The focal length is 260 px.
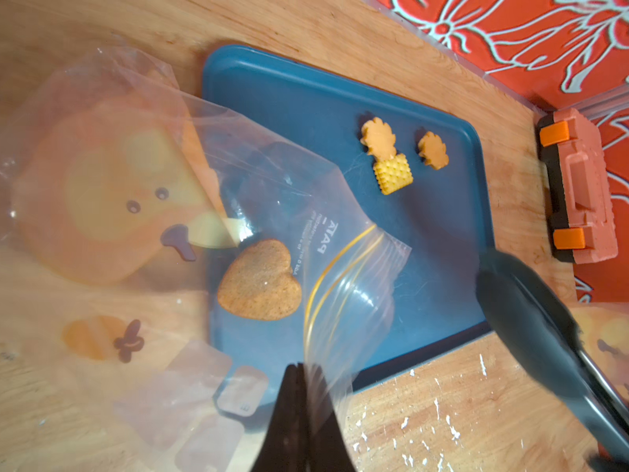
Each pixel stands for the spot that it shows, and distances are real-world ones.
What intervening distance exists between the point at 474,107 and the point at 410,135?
18.3cm

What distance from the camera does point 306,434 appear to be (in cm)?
7.1

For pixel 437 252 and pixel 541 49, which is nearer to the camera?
pixel 437 252

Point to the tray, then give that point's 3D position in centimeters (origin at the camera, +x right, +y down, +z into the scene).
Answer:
(434, 244), at (14.4, 0.9, 32.2)

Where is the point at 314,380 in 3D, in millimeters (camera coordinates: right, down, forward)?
(0, 43, 85)

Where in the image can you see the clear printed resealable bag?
[279, 183]

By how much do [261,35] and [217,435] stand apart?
0.299 metres

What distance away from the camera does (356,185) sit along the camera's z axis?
0.868ft

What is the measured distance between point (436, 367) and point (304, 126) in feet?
0.935

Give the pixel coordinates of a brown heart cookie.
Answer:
(260,282)

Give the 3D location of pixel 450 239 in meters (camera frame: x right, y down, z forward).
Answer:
(0.172, 0.003, 0.340)

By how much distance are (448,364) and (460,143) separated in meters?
0.275

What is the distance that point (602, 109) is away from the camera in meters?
0.584

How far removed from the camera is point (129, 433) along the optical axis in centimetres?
15.8

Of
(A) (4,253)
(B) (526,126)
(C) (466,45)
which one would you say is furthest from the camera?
(B) (526,126)

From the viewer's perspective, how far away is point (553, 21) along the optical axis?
0.389 metres

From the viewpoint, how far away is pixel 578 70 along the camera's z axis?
1.618 ft

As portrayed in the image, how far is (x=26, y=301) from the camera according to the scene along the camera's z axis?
138mm

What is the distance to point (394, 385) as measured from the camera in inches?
10.71

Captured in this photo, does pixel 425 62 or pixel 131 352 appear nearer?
pixel 131 352
